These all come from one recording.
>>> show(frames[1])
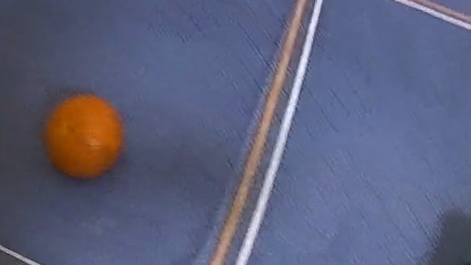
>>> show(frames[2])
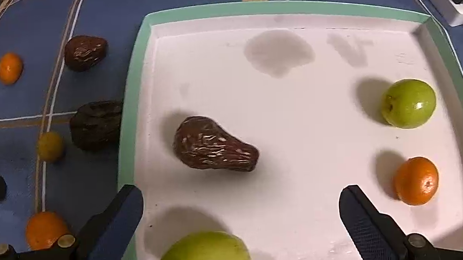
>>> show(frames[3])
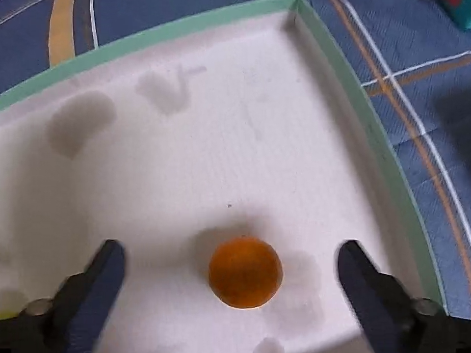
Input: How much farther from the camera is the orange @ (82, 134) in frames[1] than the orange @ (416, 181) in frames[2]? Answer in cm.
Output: 6.8 centimeters
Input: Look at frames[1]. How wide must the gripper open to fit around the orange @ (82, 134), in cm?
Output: roughly 3.6 centimeters
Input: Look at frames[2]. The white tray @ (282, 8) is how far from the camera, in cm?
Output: roughly 20.6 centimeters
